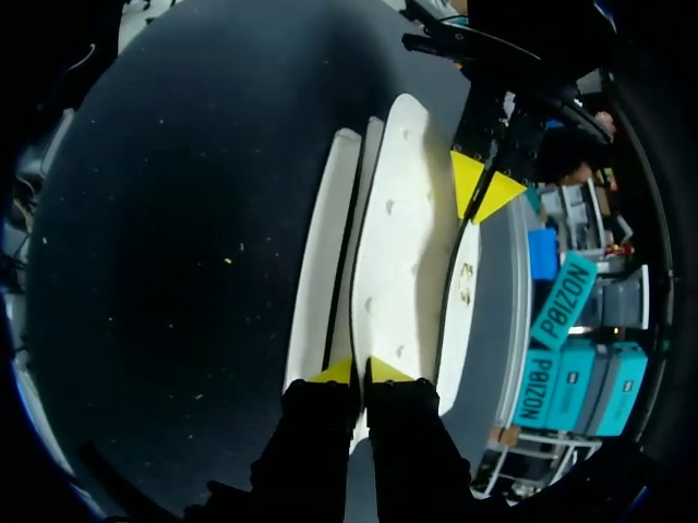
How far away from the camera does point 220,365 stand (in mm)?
96

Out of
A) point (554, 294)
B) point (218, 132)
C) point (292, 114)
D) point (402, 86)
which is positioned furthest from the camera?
point (554, 294)

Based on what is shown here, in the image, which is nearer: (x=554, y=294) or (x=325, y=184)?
(x=325, y=184)

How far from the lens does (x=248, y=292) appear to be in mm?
110

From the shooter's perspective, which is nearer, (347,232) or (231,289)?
(231,289)

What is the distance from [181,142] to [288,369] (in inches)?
5.68

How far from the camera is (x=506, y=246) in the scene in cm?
42.8

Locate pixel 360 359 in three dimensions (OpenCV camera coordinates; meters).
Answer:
(0.000, 0.041, 0.104)

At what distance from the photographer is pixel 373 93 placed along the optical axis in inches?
7.18

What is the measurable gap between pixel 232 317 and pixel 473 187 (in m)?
0.155

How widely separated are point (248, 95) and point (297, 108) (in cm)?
3.8

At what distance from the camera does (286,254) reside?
0.126 m

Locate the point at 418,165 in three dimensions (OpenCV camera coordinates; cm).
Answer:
(3.7, -6.8, 13.4)

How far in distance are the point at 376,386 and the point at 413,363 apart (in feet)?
0.202

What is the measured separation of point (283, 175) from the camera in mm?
125

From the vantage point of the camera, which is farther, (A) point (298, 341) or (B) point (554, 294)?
(B) point (554, 294)

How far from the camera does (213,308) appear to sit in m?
0.097

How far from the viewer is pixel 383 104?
19.0cm

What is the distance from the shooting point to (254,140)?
0.368ft

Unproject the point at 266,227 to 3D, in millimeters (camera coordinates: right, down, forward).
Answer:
(-52, -24, 118)

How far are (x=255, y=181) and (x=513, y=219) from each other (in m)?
0.923

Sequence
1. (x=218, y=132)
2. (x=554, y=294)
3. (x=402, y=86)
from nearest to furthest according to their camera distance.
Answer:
(x=218, y=132) → (x=402, y=86) → (x=554, y=294)

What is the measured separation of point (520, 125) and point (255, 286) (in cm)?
18.3
